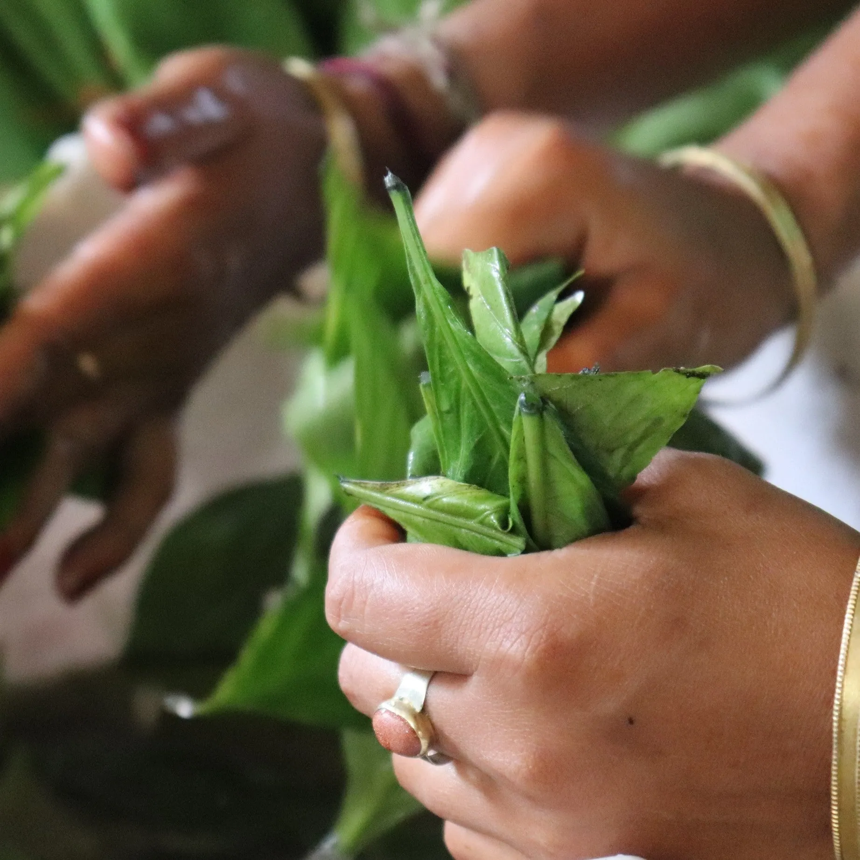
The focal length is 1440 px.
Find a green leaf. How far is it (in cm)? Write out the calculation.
Pixel: (458, 370)
Edge pixels: (391, 174), (499, 491)
Span in the image = √((499 − 391)² + (491 − 174)²) = 335 px
Physical span ≈ 6.9 cm
Distance from the camera = focal length × physical span ÷ span in the image = 1440 × 6.9 ÷ 335 = 29.7 cm
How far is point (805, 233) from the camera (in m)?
0.45
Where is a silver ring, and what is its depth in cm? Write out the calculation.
Pixel: (409, 721)
Edge pixels: (403, 676), (413, 757)
Span in the image = √((413 − 403)² + (757 − 676)²) = 82 px
Physical span ≈ 1.8 cm
Distance from the camera = focal length × physical span ÷ span in the image = 1440 × 1.8 ÷ 82 = 31.6 cm
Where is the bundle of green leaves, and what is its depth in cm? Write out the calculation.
Pixel: (516, 419)
Edge pixels: (387, 179), (593, 533)
Span in the image = √((593 − 387)² + (533 − 179)²) = 410 px
Physical span ≈ 8.4 cm
Distance from the camera = focal length × physical span ÷ span in the image = 1440 × 8.4 ÷ 410 = 29.5 cm
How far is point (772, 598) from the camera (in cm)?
29.4
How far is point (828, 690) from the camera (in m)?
0.29
